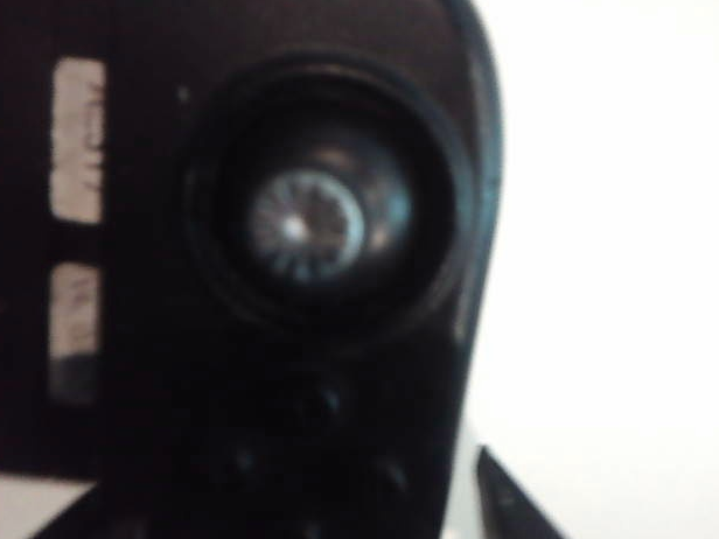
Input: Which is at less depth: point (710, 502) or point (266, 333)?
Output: point (266, 333)
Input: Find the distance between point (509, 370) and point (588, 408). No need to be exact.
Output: 2 cm
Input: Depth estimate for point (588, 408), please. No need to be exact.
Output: 11 cm
